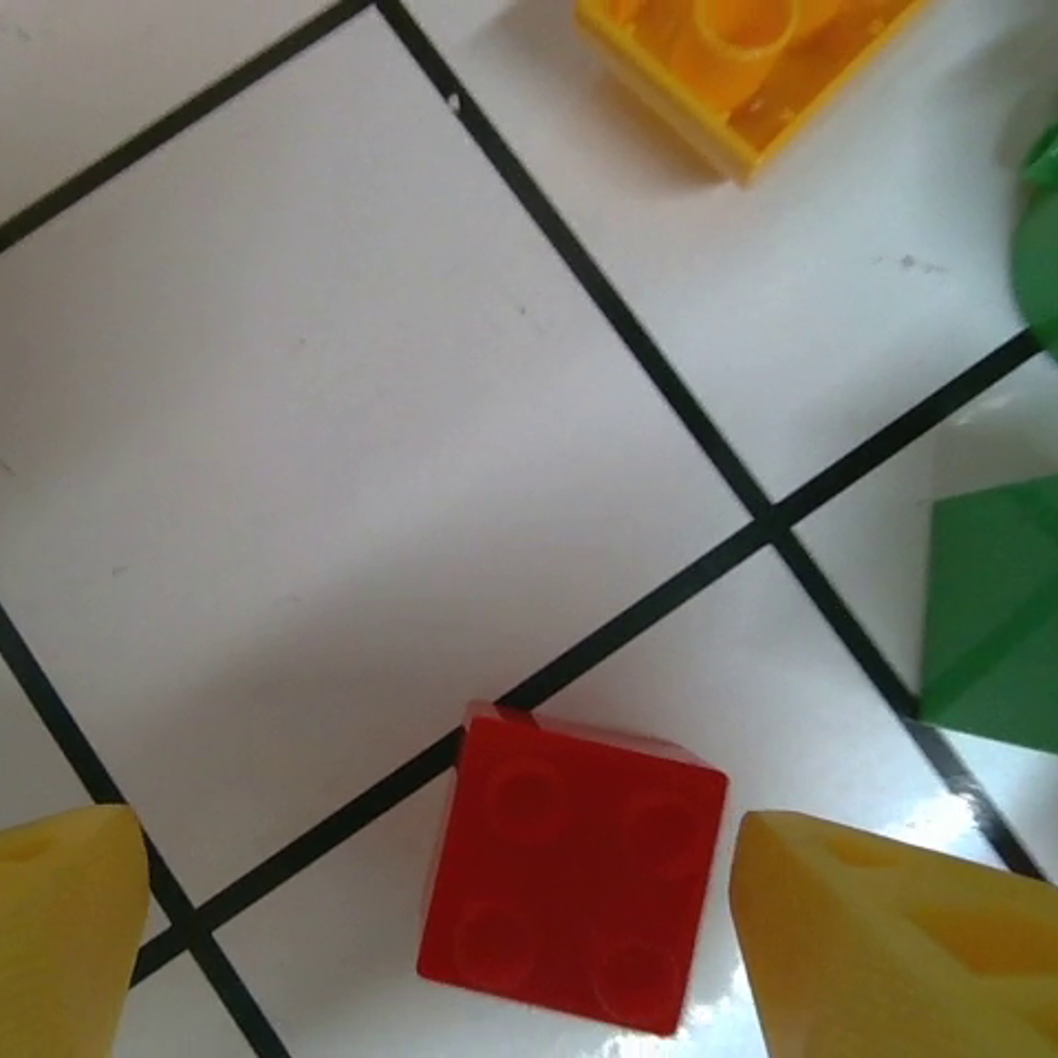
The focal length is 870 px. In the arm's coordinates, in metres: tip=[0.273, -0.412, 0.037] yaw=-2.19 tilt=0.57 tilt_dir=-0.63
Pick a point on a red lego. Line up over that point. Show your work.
Red lego: pixel (585, 832)
Spot straight below the gripper: (437, 834)
Offset right in the image ≈ 0.017 m
Offset up in the image ≈ 0.001 m
Image right, in the arm's axes = (cos(yaw), sin(yaw)) = (cos(-2.19), sin(-2.19)) = (-0.580, -0.814)
Image up, in the arm's axes = (-sin(yaw), cos(yaw)) = (0.814, -0.580)
Move = offset right · image right + offset up · image up = 0.017 · (-0.580, -0.814) + 0.001 · (0.814, -0.580) = (-0.009, -0.014) m
Goal = tip + move = (0.273, -0.412) + (-0.009, -0.014) = (0.264, -0.426) m
Distance to move = √((-0.009)² + (-0.014)²) = 0.017 m
Lined up to begin with (within 0.02 m)? 0.017 < 0.02, so yes
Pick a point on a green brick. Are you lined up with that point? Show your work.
Green brick: pixel (1030, 622)
Spot straight below the gripper: (437, 834)
Offset right in the image ≈ 0.069 m
Offset up in the image ≈ 0.024 m
Image right, in the arm's axes = (cos(yaw), sin(yaw)) = (cos(-2.19), sin(-2.19)) = (-0.580, -0.814)
Image up, in the arm's axes = (-sin(yaw), cos(yaw)) = (0.814, -0.580)
Move = offset right · image right + offset up · image up = 0.069 · (-0.580, -0.814) + 0.024 · (0.814, -0.580) = (-0.020, -0.070) m
Goal = tip + move = (0.273, -0.412) + (-0.020, -0.070) = (0.253, -0.482) m
Distance to move = √((-0.020)² + (-0.070)²) = 0.073 m
Lined up (within 0.02 m)? 0.073 ≥ 0.02, so no
